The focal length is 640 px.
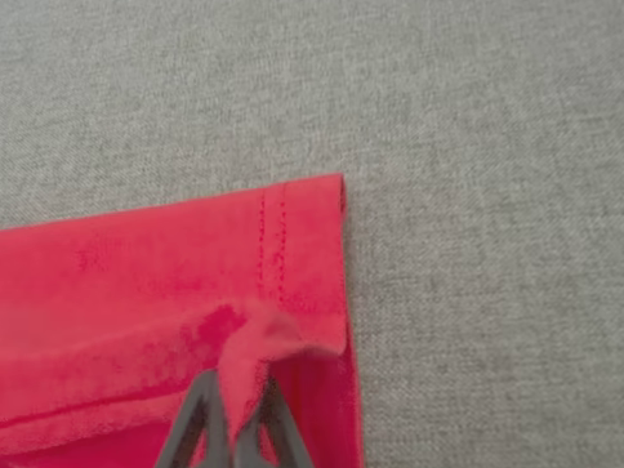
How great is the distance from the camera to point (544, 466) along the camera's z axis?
4.23 inches

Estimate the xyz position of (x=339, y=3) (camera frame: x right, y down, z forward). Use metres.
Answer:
(0.008, -0.068, 0.207)

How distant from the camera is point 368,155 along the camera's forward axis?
16.2 cm

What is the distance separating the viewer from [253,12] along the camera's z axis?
0.216m

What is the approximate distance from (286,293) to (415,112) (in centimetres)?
6.0

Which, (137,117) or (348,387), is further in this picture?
(137,117)

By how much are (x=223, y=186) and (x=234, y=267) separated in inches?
1.18

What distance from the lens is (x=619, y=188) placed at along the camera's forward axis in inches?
5.49

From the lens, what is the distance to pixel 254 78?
0.193 meters

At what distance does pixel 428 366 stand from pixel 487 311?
0.017 meters

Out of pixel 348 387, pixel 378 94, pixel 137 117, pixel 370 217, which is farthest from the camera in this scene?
pixel 137 117

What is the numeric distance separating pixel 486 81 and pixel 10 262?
0.423 ft

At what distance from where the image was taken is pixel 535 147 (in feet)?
0.497

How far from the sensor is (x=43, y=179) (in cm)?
18.7

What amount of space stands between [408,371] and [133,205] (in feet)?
0.292

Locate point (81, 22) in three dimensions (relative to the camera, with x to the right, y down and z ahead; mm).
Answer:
(-85, -77, 245)

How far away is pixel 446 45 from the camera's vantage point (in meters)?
0.181

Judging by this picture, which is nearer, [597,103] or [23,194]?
[597,103]

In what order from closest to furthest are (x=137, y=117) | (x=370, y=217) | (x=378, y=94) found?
(x=370, y=217) → (x=378, y=94) → (x=137, y=117)

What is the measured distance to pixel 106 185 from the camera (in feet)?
0.584

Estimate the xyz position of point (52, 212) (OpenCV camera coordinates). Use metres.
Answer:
(-0.073, -0.007, 0.177)

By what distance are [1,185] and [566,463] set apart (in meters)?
0.172

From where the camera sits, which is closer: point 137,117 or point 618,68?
point 618,68
